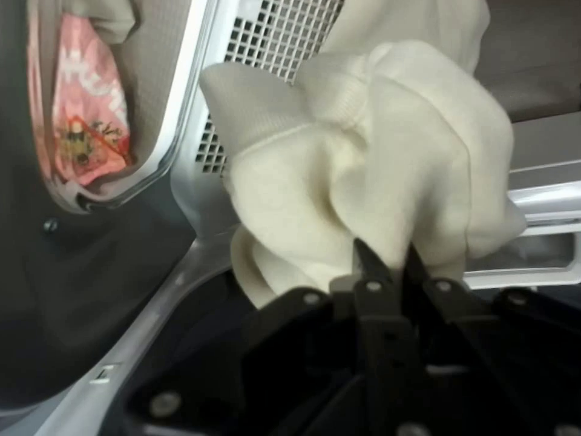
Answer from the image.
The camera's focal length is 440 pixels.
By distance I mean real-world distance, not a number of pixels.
Between the spot at <357, 318> and the spot at <558, 194>, what's the distance? Tell me briefly.
Answer: About 0.482 m, straight-line.
distance from camera to the spot at <558, 194>? Tell me briefly.
Answer: Depth: 0.493 m.
what is distance between the spot at <282, 324> and the spot at <143, 395>
Tell me briefly.
Answer: Best guess: 0.035 m.
How far does the spot at <357, 318> lie from the point of view of this shot? Tell me briefly.
Answer: I'd estimate 0.107 m.
i need the depth for the spot at <143, 395>
Tell me briefly.
Answer: Approximately 0.087 m.
The spot at <282, 324> is how far from the camera? Tell me briefly.
Answer: Maybe 0.108 m.
Find the distance between the spot at <392, 317> and the camera. Tell me briefly.
Answer: About 0.105 m.
